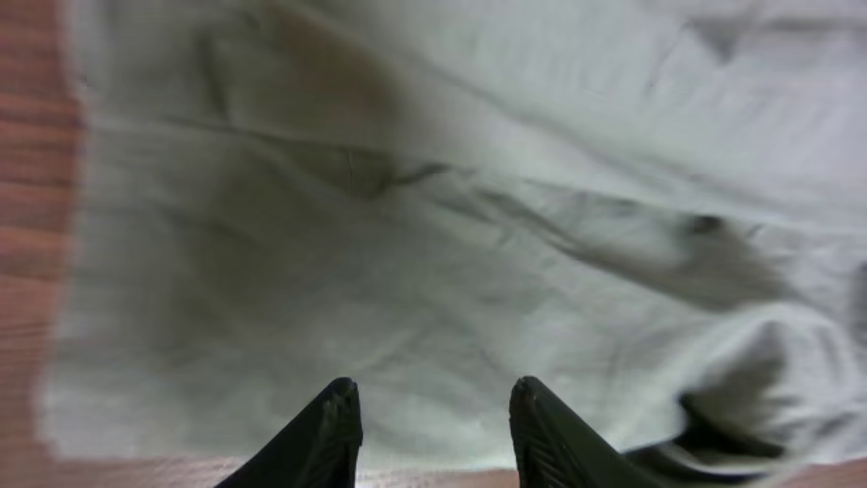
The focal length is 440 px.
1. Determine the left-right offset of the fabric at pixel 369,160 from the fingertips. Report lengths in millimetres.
26 mm to the left
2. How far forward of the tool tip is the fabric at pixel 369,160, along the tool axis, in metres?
Roughly 0.097 m
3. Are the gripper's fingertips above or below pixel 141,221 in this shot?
Below
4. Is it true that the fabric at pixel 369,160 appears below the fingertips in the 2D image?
No
